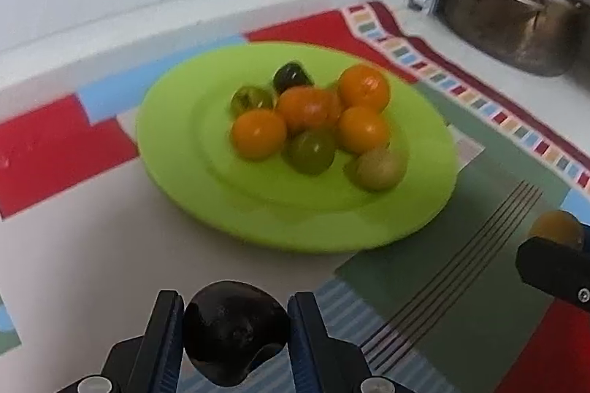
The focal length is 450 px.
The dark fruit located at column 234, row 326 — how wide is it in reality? ~2.7 cm
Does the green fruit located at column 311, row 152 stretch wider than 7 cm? no
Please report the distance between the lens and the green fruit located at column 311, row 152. ~27.2 cm
